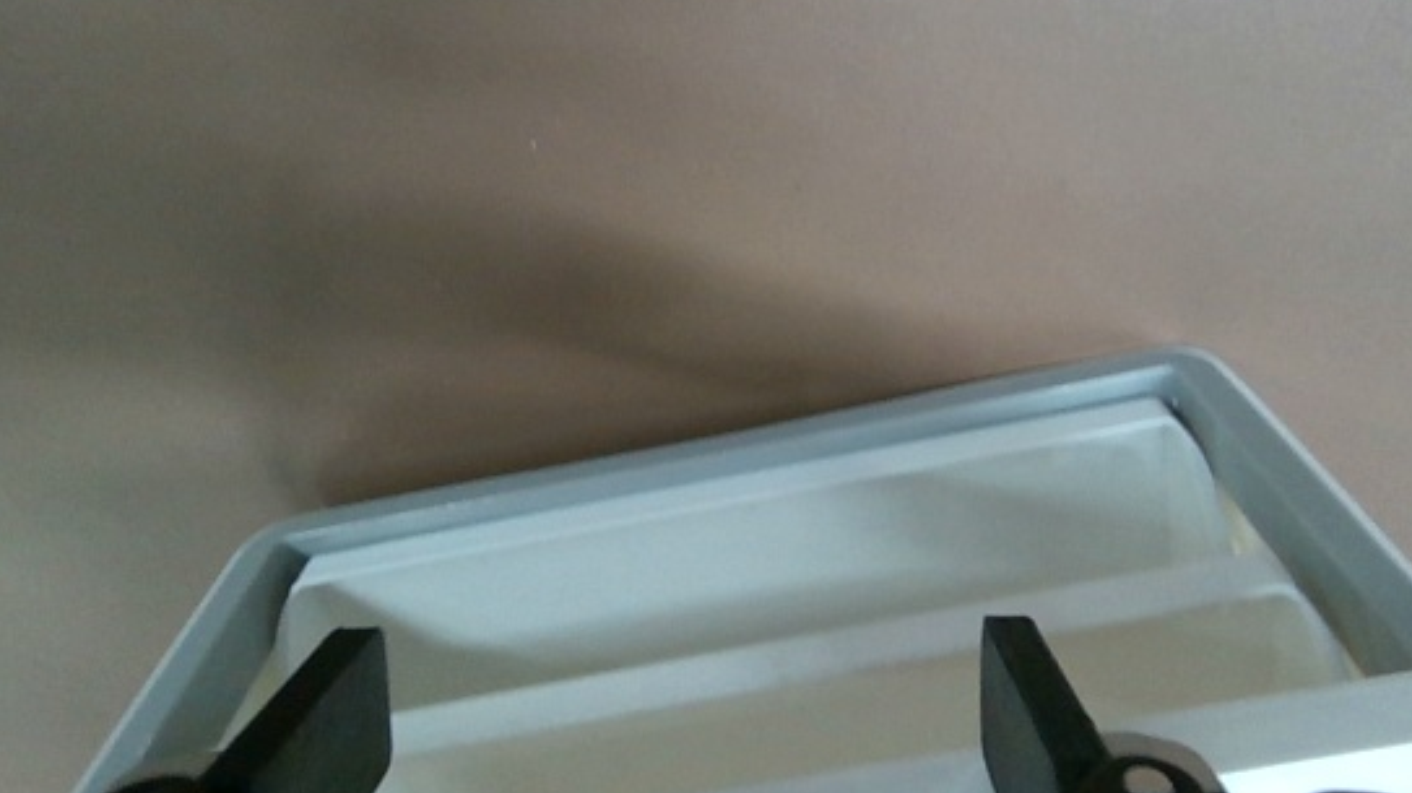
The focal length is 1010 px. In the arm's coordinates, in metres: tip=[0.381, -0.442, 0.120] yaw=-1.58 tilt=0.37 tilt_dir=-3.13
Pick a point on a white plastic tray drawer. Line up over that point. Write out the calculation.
White plastic tray drawer: at (773, 526)
Going straight down, the gripper lands at: (711, 293)
Gap right in the image ≈ 0.016 m
Gap up in the image ≈ -0.057 m
Image right, in the arm's axes = (cos(yaw), sin(yaw)) = (cos(-1.58), sin(-1.58)) = (-0.009, -1.000)
Image up, in the arm's axes = (-sin(yaw), cos(yaw)) = (1.000, -0.009)
Move = gap right × image right + gap up × image up = 0.016 × (-0.009, -1.000) + (-0.057) × (1.000, -0.009) = (-0.057, -0.015) m
Target = tip + move = (0.381, -0.442) + (-0.057, -0.015) = (0.324, -0.457) m
Distance to move = √((-0.057)² + (-0.015)²) = 0.059 m
Lined up before the move (within 0.02 m)? 0.059 ≥ 0.02, so no
